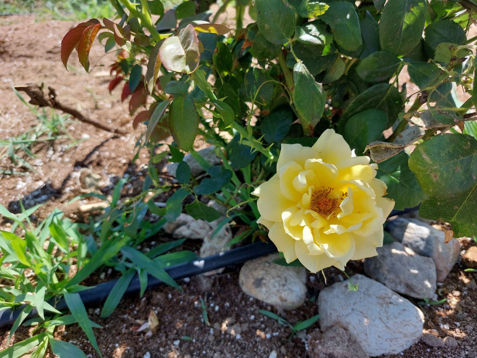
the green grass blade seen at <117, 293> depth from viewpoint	43.3 centimeters
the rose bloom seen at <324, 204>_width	8.5 centimeters
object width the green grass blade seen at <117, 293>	1.1 centimeters
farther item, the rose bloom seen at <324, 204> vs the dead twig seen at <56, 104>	the dead twig
